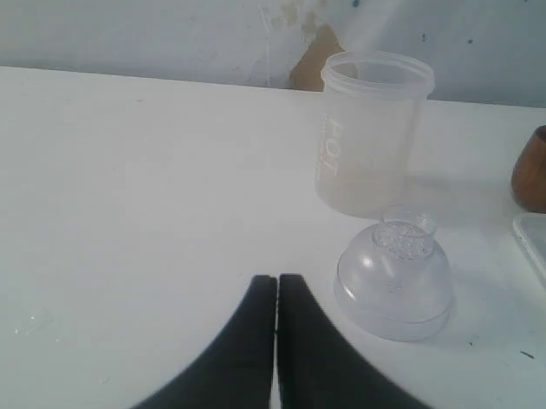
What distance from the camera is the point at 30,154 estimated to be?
1.615ft

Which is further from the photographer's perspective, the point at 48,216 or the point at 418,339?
the point at 48,216

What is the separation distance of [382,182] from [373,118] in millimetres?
83

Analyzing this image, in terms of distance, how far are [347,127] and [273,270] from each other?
5.42 inches

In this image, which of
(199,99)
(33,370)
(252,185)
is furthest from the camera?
(199,99)

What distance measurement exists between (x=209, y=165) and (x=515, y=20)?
524 mm

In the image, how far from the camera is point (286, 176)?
48.5 cm

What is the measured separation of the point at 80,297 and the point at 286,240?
0.579 ft

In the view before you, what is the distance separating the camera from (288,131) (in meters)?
0.58

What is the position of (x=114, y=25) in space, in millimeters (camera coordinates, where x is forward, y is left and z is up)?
(693, 260, 294)

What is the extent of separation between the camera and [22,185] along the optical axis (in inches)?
17.43

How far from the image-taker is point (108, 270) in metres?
0.35

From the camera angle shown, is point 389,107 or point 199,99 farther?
point 199,99

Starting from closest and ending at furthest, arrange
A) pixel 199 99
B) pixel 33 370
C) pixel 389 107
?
pixel 33 370 → pixel 389 107 → pixel 199 99

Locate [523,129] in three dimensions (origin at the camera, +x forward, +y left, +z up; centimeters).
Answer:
(62.0, -36.2, 10.9)

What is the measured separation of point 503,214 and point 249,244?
0.27 m

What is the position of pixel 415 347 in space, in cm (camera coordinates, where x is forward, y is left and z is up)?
(31.3, -10.2, -10.1)

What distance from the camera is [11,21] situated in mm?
700

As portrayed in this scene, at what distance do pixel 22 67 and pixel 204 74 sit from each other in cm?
32.6

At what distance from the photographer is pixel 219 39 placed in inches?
27.37

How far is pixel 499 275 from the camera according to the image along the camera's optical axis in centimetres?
37.4

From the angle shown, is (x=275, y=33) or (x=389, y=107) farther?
(x=275, y=33)

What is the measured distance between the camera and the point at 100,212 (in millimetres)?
414
